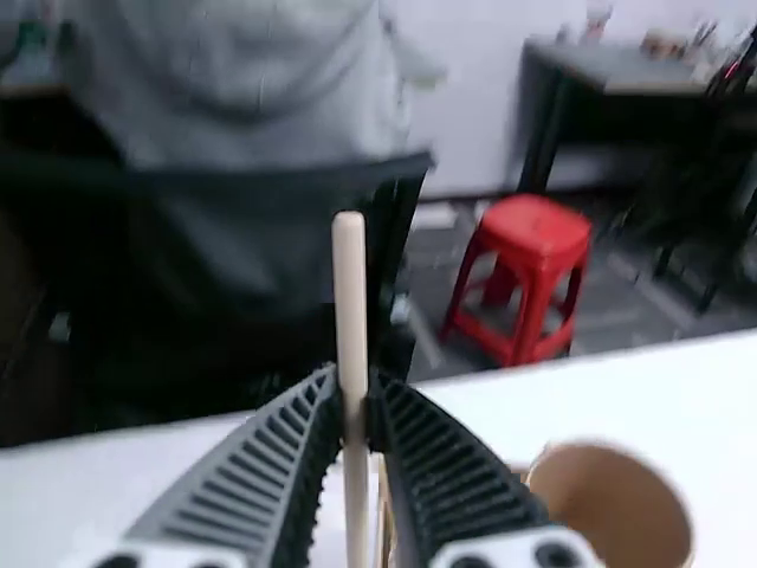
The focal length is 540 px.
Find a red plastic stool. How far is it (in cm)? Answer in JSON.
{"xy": [519, 273], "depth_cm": 140.0}
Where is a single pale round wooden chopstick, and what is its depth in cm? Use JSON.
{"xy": [348, 273], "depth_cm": 12.2}
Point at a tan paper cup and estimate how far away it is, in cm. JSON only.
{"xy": [615, 502], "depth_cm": 26.7}
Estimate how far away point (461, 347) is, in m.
1.65
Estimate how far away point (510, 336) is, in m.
1.62
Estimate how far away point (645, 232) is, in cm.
222.0
